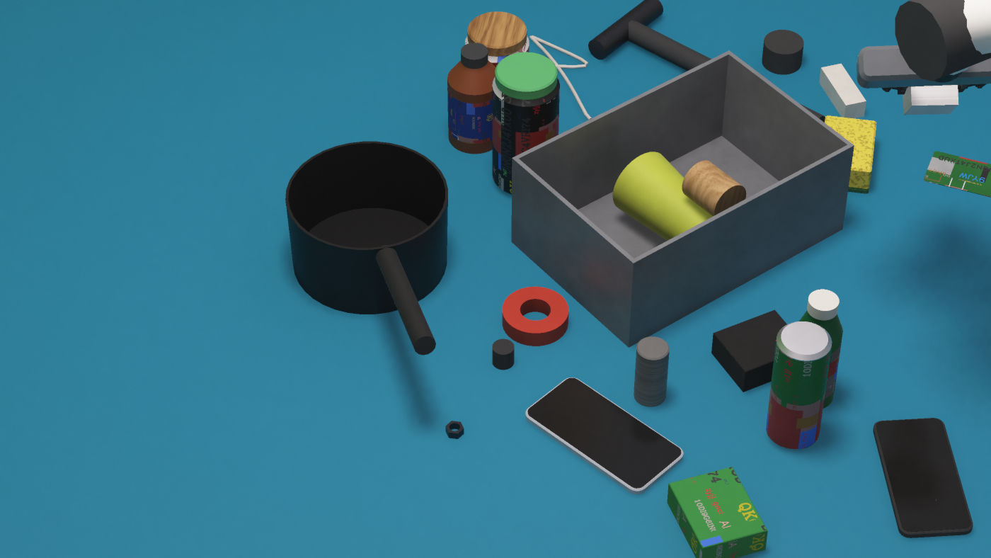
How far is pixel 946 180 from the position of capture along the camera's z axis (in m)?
2.64

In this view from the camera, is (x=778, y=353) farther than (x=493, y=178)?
No

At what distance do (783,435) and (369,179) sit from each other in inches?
21.59

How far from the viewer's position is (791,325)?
228.8 centimetres

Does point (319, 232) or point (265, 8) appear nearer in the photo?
point (319, 232)

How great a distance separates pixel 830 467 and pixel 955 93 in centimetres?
39.3

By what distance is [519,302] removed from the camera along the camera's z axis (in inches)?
97.44

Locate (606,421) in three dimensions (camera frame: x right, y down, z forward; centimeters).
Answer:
(11.0, 14.2, 236.8)

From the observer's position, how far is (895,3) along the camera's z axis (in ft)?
9.43

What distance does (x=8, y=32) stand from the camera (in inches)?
111.51

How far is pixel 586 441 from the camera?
2.35 metres

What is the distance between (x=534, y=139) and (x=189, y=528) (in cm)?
58.4

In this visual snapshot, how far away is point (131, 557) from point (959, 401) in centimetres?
83.8

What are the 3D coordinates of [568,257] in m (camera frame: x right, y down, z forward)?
(0.076, -0.022, 2.478)

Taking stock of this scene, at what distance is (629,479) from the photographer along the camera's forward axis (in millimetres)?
2313

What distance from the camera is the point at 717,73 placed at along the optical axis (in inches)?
103.06
